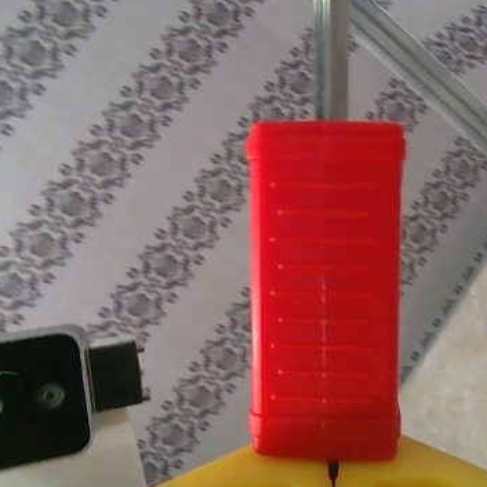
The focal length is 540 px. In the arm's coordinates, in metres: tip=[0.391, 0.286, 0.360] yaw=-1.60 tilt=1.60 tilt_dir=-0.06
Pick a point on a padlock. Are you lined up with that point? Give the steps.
Padlock: at (324, 291)
Going straight down, the gripper lands: right of the image
Error right in the image ≈ 0.026 m (measured in the arm's xy plane; from this camera angle, the point appears left of the landing spot)
Error up in the image ≈ -0.008 m
Image right, in the arm's axes = (cos(yaw), sin(yaw)) = (cos(-1.60), sin(-1.60)) = (-0.029, -1.000)
Image up, in the arm's axes = (-sin(yaw), cos(yaw)) = (1.000, -0.029)
Move = error right · image right + error up · image up = 0.026 · (-0.029, -1.000) + (-0.008) · (1.000, -0.029) = (-0.009, -0.026) m
Target = tip + move = (0.391, 0.286) + (-0.009, -0.026) = (0.382, 0.260) m
Distance to move = √((-0.009)² + (-0.026)²) = 0.028 m
Lined up (within 0.02 m)? 0.028 ≥ 0.02, so no
